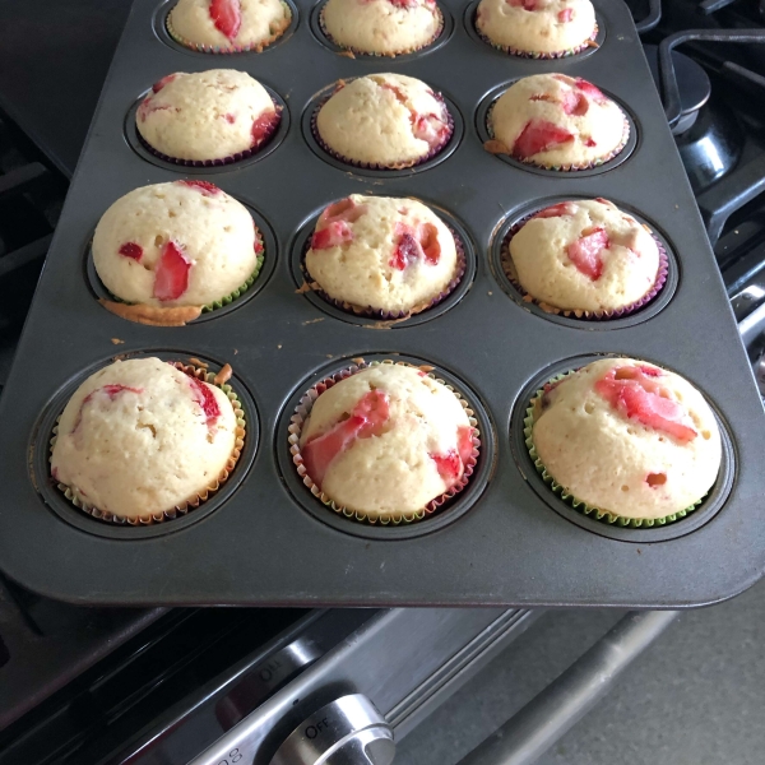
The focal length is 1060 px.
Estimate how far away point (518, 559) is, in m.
0.349
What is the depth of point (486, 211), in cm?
43.5
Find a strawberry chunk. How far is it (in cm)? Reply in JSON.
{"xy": [645, 402], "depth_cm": 37.1}
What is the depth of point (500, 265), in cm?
42.3
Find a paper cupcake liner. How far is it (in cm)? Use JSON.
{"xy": [189, 501], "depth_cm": 36.5}
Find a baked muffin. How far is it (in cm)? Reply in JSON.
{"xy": [143, 440], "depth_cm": 36.4}
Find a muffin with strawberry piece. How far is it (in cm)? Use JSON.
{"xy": [625, 443], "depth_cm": 36.8}
